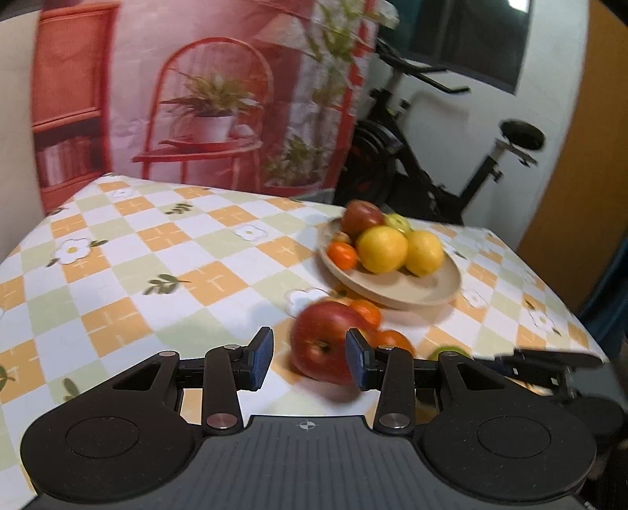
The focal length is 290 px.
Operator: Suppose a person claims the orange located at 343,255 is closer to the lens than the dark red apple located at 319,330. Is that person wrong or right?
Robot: wrong
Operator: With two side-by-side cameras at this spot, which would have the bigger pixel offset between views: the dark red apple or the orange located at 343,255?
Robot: the dark red apple
